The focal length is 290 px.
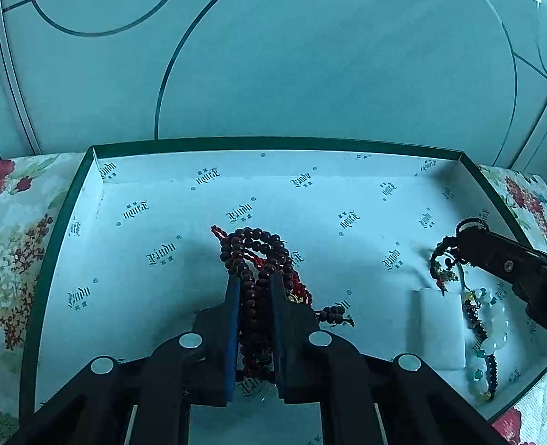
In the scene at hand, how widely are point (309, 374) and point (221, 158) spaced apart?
162mm

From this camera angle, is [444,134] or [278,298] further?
[444,134]

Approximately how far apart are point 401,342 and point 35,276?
0.750 ft

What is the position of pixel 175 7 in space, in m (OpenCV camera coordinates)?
(-0.076, -0.172, 0.175)

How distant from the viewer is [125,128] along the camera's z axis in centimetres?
25.2

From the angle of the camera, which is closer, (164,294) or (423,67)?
(164,294)

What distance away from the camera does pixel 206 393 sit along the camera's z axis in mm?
65

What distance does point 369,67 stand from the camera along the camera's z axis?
0.241 m

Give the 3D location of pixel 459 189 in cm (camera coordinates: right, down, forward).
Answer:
(18.6, -3.1, 24.4)

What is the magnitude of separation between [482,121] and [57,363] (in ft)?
1.614

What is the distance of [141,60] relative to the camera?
204mm

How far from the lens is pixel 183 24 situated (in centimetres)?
18.8

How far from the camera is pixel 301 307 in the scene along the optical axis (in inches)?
3.83

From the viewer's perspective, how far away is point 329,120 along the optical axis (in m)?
0.283

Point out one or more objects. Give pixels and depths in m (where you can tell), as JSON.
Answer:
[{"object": "flat white pendant", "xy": [439, 328], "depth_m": 0.153}, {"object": "dark red bead necklace", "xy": [252, 243]}, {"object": "green-rimmed box", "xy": [276, 144], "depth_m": 0.203}]

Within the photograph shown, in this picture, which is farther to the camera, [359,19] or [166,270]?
[359,19]

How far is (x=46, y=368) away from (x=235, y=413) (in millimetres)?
92

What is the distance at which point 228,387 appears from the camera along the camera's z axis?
67mm
